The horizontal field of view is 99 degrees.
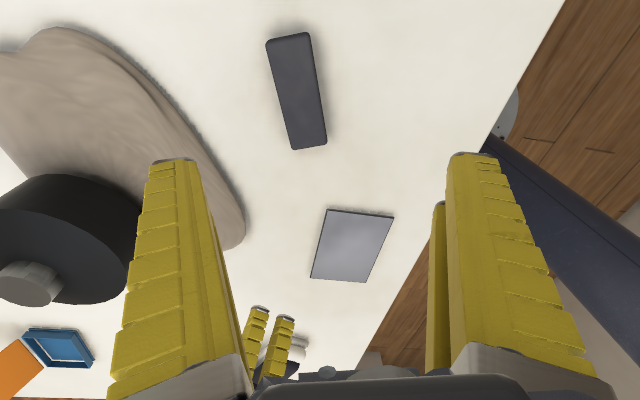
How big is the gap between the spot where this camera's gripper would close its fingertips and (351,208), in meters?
0.319

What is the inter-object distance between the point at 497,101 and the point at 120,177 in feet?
1.683

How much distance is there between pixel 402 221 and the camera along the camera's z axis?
19.00 inches

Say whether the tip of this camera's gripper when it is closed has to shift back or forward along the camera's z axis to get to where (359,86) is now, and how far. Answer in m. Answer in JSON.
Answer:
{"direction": "forward", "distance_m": 0.199}

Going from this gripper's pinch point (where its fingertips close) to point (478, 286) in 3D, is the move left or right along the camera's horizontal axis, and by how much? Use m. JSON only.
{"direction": "right", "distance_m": 0.039}

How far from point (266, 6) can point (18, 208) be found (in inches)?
13.13

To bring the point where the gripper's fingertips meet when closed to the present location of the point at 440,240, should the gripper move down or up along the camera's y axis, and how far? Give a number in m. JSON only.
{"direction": "down", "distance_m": 0.025}

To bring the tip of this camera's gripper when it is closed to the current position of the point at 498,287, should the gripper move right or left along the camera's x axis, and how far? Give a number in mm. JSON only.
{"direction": "right", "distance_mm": 43}

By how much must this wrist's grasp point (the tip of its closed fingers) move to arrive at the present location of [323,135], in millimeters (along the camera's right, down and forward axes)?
(2, -78, 206)

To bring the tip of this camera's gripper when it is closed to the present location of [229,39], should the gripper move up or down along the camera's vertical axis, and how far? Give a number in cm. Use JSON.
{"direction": "up", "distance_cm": 17.7}

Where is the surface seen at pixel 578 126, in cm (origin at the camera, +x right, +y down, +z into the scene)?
(112.4, -31.9, 118.4)

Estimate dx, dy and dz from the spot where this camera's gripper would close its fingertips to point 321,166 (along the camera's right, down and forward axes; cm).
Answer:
(-0.1, -4.5, 26.5)

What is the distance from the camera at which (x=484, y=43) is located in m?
0.322

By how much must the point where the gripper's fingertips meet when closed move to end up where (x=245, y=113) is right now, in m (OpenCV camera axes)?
(-0.101, -0.109, 0.213)

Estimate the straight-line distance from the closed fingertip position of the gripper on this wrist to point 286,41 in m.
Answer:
0.220

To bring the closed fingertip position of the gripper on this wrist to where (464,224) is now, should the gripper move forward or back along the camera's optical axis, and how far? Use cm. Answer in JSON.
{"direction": "back", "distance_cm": 5.5}

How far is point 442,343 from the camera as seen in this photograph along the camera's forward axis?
90 millimetres

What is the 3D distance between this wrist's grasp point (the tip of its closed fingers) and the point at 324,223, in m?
0.323

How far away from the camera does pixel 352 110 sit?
0.363 meters

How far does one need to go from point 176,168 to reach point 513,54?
15.73 inches
